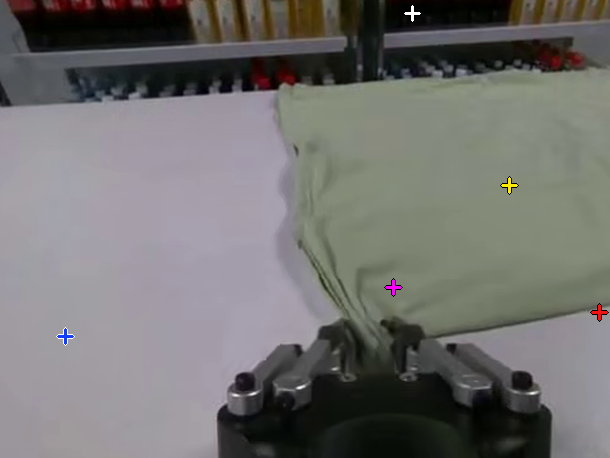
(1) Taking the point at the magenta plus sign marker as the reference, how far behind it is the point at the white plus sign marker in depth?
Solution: 38.1 in
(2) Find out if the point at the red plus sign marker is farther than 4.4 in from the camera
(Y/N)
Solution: Y
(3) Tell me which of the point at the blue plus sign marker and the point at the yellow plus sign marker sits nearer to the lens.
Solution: the point at the blue plus sign marker
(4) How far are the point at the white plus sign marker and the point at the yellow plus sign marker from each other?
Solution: 42.1 in
